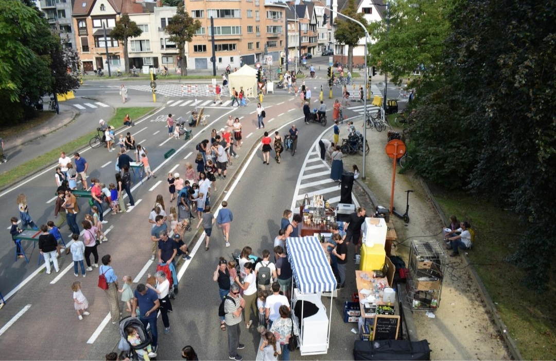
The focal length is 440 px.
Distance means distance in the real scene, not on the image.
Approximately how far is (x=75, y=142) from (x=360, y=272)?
23.3 m

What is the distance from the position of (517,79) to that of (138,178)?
56.3 feet

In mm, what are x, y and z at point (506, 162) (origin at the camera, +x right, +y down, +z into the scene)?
(5158, -406, 9875)

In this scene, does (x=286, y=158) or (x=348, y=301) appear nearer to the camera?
(x=348, y=301)

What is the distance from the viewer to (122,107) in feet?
130

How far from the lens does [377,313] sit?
32.8ft

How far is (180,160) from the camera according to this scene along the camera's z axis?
24.1m

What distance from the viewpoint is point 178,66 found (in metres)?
76.5

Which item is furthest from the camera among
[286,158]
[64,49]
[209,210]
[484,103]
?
[64,49]

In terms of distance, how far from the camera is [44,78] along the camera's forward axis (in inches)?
1262

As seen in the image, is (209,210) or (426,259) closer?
(426,259)

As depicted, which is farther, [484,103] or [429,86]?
[429,86]

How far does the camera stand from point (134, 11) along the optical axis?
260 feet

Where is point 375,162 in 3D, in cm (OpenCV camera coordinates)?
(528, -98, 2384)

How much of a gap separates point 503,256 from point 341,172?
8.53 m

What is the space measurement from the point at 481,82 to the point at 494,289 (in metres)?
5.93

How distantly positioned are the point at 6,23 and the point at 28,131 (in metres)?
10.2

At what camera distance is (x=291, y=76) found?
50.7 m

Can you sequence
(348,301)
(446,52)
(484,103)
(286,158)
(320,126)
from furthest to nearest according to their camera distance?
(320,126) → (286,158) → (446,52) → (348,301) → (484,103)

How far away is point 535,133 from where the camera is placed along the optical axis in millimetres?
8883

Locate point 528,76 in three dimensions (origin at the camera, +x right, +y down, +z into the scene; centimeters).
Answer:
(508, -210, 888)

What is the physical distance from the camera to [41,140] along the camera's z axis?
30047 millimetres

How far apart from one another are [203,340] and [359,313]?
3.83m
